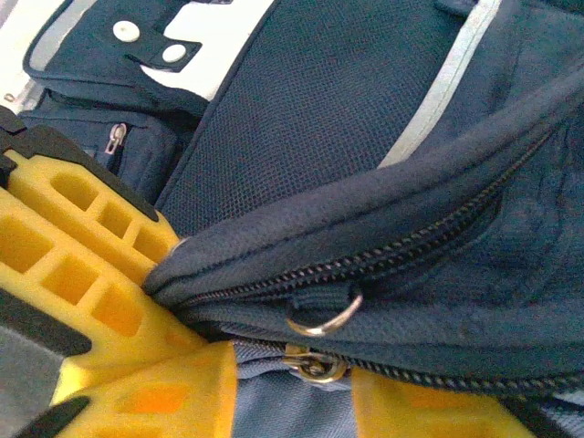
Between the spot at pixel (210, 259) and the spot at pixel (342, 107), the lens is nearest to the spot at pixel (210, 259).
Between the spot at pixel (130, 156) and the spot at pixel (536, 200), the lens is nearest to the spot at pixel (536, 200).
The camera sees the spot at pixel (100, 283) at a depth of 8 cm.
